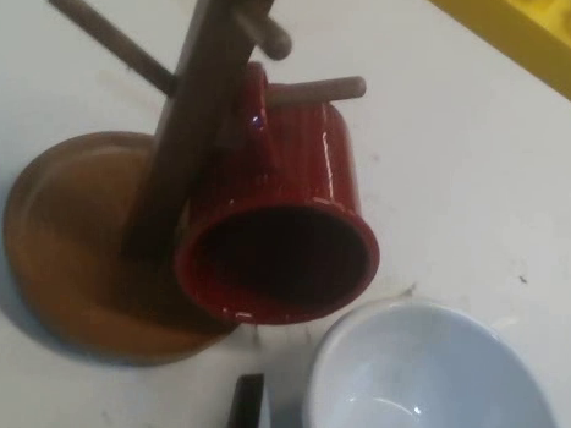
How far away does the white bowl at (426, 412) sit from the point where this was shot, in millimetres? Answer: 427 mm
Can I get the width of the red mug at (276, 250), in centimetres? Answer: 9.2 cm
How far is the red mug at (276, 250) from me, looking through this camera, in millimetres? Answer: 413 mm
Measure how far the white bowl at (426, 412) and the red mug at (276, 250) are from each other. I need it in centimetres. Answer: 12.8 cm
